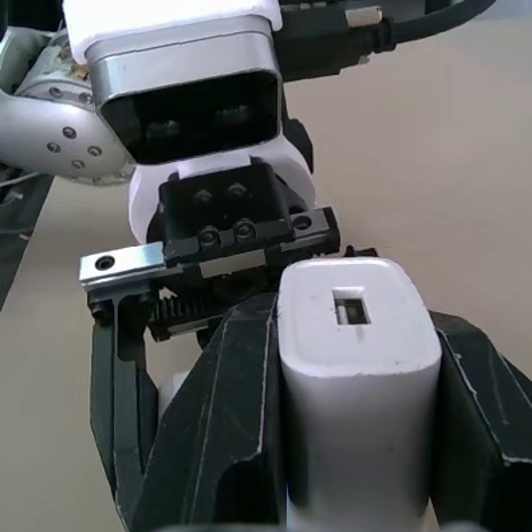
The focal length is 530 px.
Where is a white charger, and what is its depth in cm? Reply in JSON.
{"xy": [359, 351], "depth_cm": 7.1}
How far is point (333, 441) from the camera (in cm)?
7.2
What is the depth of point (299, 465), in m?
0.075
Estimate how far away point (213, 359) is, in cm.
7.2
